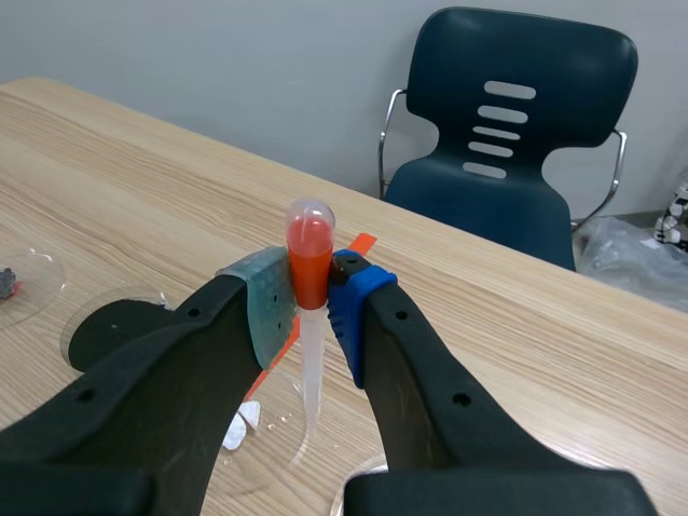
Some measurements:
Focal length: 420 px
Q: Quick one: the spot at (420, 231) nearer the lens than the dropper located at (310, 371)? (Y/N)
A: N
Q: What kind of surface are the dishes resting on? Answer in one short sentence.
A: They are resting on a light wood-grain tabletop.
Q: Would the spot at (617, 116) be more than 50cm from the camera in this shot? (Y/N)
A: Y
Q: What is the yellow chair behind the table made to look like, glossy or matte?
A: The chair is dark blue-green, not yellow.
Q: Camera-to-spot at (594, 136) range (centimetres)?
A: The depth is 87.6cm.
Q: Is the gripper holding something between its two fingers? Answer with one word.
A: Yes
